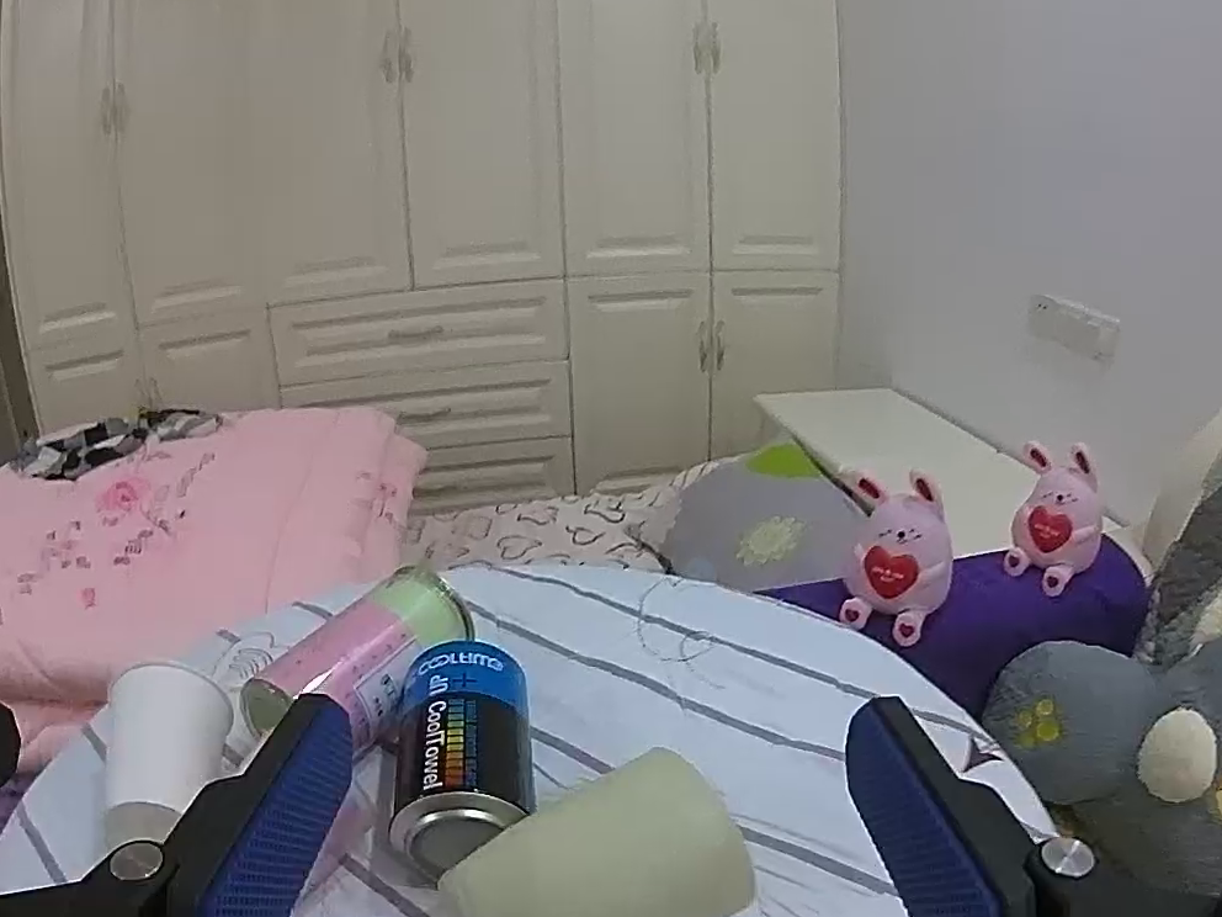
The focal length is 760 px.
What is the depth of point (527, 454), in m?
2.084
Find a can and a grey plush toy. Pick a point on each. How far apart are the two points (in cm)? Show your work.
Can: pixel (461, 729), depth ≈ 32.1 cm
Grey plush toy: pixel (1186, 795), depth ≈ 50.6 cm
Gap across the image ≈ 63.0 cm
Depth gap = 50.6 − 32.1 = 18.5 cm
Total distance = √(gap across the image² + depth gap²) = √(63.0² + 18.5²) = 65.7 cm
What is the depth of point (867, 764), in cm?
10.5
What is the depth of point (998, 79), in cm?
118.8
